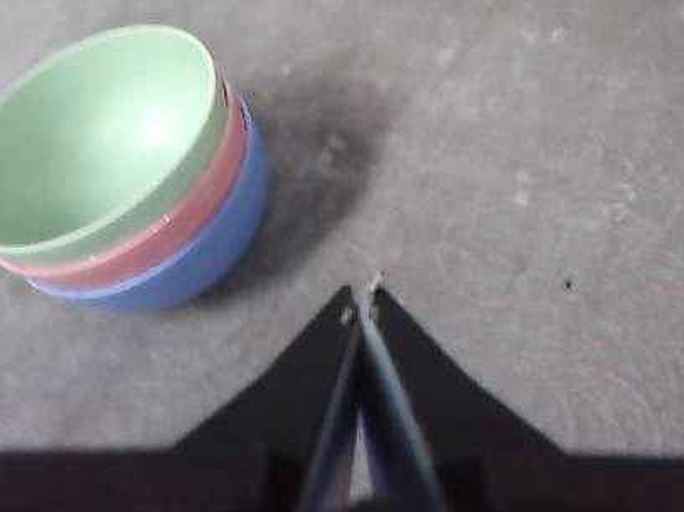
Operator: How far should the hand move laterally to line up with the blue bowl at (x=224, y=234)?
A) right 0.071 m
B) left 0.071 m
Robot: B
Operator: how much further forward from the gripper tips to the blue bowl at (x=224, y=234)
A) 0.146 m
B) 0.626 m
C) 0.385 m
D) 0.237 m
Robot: D
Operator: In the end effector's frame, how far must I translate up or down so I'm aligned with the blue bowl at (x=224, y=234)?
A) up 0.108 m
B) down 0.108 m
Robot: B
